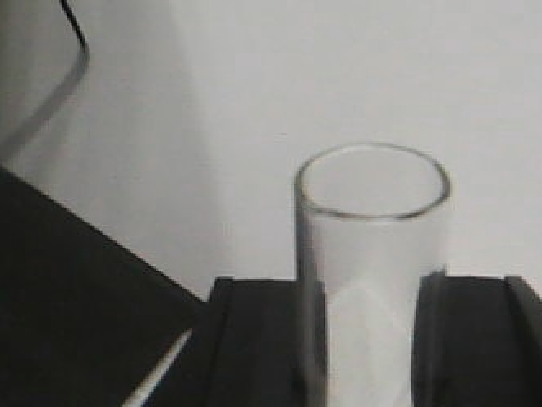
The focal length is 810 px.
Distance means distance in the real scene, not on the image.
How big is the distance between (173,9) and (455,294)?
840 mm

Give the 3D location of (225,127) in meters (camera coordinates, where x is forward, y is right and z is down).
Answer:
(0.870, -0.048, -0.081)

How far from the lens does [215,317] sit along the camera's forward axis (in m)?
0.11

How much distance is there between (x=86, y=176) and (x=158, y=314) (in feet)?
0.80

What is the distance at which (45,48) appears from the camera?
3.529 feet

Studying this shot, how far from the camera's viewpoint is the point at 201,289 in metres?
0.93

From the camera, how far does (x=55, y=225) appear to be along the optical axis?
40.22 inches

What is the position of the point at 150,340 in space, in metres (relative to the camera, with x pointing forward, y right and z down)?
(0.865, -0.120, 0.137)

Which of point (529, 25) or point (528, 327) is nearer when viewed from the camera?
point (528, 327)

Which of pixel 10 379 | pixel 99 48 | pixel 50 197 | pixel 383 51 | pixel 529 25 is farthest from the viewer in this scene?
pixel 50 197

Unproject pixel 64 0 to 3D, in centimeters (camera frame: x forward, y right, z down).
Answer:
(101.9, -25.2, -25.1)

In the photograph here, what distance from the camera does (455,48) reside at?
660mm

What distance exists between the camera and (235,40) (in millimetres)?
843

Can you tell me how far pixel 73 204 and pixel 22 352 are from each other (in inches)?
11.58

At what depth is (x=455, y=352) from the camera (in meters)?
0.10

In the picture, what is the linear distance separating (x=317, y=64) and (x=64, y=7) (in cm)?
40.4

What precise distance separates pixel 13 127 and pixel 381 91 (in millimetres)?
620

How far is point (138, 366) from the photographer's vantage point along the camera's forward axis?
830 millimetres

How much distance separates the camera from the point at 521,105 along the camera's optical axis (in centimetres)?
62.6

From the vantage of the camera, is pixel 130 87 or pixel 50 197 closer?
pixel 130 87

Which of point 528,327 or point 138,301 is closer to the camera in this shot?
point 528,327

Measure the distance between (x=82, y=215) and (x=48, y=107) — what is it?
0.15 metres

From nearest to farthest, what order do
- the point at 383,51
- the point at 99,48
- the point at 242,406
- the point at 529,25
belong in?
the point at 242,406 < the point at 529,25 < the point at 383,51 < the point at 99,48
